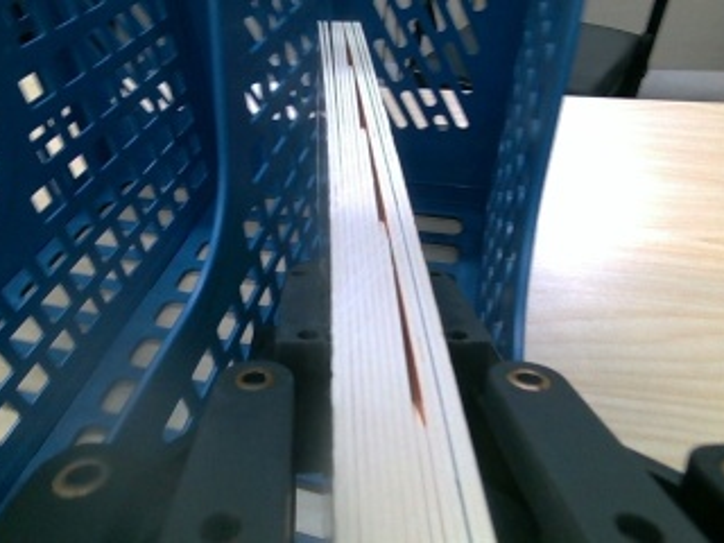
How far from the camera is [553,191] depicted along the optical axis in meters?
0.32

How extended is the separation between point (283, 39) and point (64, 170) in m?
0.10

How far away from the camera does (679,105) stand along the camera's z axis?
393 millimetres

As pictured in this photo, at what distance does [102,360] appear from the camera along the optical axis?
0.711 feet

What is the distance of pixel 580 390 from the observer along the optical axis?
0.21 meters

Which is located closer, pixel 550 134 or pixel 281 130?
pixel 550 134

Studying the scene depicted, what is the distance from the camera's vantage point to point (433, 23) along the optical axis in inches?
9.23

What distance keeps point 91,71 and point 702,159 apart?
14.25 inches

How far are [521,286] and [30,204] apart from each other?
0.17 m

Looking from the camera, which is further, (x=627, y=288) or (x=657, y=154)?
(x=657, y=154)

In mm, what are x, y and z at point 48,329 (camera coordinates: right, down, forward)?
(-122, 23, 181)

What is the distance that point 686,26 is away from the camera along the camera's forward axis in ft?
5.08

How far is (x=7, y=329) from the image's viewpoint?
0.16m

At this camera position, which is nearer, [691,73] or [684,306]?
[684,306]

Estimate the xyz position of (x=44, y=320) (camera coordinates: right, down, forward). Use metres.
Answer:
(-0.123, 0.019, 0.179)

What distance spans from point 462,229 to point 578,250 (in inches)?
2.46

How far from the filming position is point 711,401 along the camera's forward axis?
0.21 meters

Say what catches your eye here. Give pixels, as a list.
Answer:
- book (383,340)
